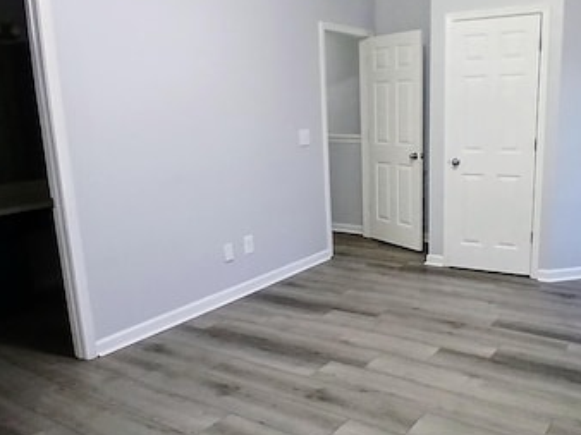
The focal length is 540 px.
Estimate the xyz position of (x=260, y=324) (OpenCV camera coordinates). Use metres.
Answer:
(-0.18, 0.70, 3.61)

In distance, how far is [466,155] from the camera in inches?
167

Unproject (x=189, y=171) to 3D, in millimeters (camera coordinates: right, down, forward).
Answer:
(-625, -299, 3706)

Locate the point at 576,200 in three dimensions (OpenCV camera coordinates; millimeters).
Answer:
(2211, -134, 3856)

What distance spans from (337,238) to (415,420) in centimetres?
351

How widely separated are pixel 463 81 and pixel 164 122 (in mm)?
2271

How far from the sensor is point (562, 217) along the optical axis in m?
3.88

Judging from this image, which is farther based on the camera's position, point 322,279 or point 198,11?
point 322,279

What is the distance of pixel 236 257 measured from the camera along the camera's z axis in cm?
410

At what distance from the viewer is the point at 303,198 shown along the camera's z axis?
4660mm

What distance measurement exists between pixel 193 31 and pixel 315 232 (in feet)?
6.44

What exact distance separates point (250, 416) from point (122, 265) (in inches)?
51.7

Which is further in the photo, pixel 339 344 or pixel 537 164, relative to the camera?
pixel 537 164

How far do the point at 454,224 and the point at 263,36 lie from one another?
6.93 feet

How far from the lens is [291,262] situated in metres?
4.59

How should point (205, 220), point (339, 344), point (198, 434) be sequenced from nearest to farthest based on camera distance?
point (198, 434) → point (339, 344) → point (205, 220)

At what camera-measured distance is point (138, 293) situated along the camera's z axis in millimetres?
3491

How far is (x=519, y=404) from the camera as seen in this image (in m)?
2.35

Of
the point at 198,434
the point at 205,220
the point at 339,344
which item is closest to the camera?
the point at 198,434

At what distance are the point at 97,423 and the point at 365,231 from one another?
3.62 meters

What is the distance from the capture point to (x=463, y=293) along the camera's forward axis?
3.84 m

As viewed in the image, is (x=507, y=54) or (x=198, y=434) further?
(x=507, y=54)

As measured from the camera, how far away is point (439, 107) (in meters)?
4.30
